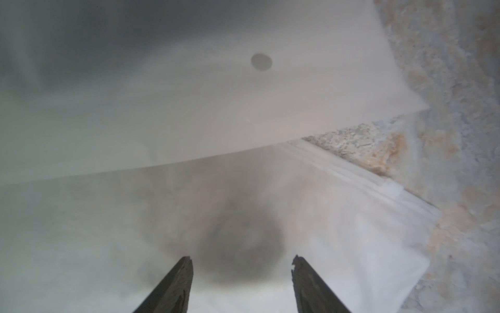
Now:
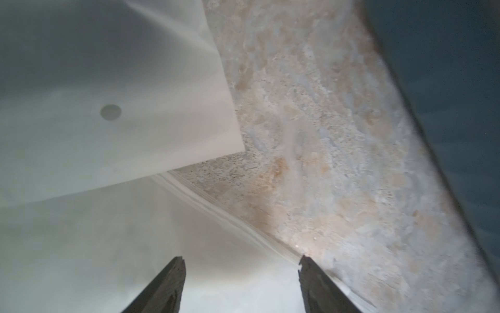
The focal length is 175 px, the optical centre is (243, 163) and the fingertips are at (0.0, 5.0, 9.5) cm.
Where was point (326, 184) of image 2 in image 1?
[451, 169]
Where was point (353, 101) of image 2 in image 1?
[497, 68]
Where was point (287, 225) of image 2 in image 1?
[398, 213]
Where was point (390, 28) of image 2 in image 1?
out of view
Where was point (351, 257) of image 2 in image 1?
[471, 255]
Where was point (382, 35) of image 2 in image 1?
out of view
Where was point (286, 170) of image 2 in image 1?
[404, 149]
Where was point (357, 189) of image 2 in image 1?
[489, 177]
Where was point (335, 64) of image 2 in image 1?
[481, 18]
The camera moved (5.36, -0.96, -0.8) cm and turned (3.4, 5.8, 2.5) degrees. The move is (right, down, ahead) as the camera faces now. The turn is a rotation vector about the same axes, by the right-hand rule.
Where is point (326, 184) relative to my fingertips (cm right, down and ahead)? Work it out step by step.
Match in image 1: (451, 169)
Lens distortion: small
With the camera's turn undone = (451, 169) rotated by (-3.4, -5.8, -2.5) degrees = (413, 170)
Disparity in x = 413 - 326 = 87 px
Pixels from centre = 413 - 243 = 170 px
Depth = (focal length * move right - pixels from centre * move ahead) / disparity = (175 * 5.36 - 170 * (-0.8)) / 87 = (938 - (-136)) / 87 = 1074 / 87 = 12.3 cm
Right of the camera = (x - centre x) * depth / focal length = (326 - 243) * 12.3 / 175 = 5.8 cm
Down from the camera = (y - centre y) * depth / focal length = (184 - 163) * 12.3 / 175 = 1.5 cm
From the fingertips = (right, down, depth) - fingertips = (5.8, 1.5, 12.3) - (0.0, 5.0, 9.5) = (5.8, -3.5, 2.8) cm
Between the fingers? no
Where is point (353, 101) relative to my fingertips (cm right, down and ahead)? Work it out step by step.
Match in image 1: (497, 68)
Lens distortion: small
With the camera's turn undone = (497, 68) rotated by (-3.4, -5.8, -2.5) degrees = (440, 83)
Disparity in x = 440 - 353 = 87 px
Pixels from centre = 440 - 243 = 197 px
Depth = (focal length * move right - pixels from centre * move ahead) / disparity = (175 * 5.36 - 197 * (-0.8)) / 87 = (938 - (-157.6)) / 87 = 1095.6 / 87 = 12.6 cm
Right of the camera ~ 8.0 cm
Down from the camera ~ -4.2 cm
From the fingertips = (right, down, depth) - fingertips = (8.0, -4.2, 12.6) - (0.0, 5.0, 9.5) = (8.0, -9.2, 3.1) cm
Between the fingers? no
